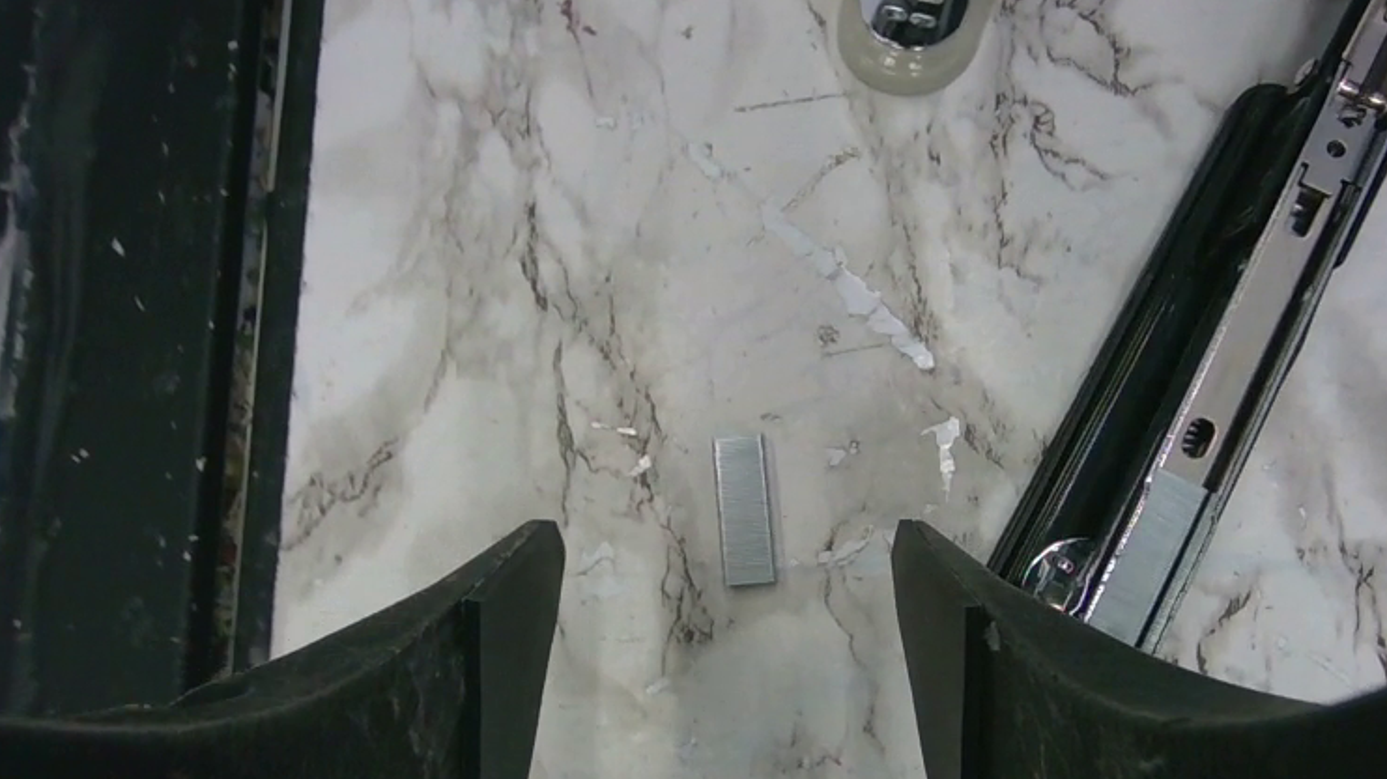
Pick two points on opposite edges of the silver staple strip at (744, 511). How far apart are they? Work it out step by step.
Actual span ~ 3.6 cm
Edge pixels: (738, 438), (750, 583)
Span in pixels = sqrt((750 - 738)**2 + (583 - 438)**2) = 145 px
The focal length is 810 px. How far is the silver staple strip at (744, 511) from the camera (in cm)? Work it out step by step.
Distance from the camera = focal length * actual span / span in pixels = 810 * 3.6 / 145 = 20.1 cm
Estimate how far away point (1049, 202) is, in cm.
20.6
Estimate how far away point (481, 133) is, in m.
0.22
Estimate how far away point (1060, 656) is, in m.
0.08
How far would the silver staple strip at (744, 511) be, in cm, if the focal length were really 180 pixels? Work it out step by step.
Distance from the camera = focal length * actual span / span in pixels = 180 * 3.6 / 145 = 4.5 cm
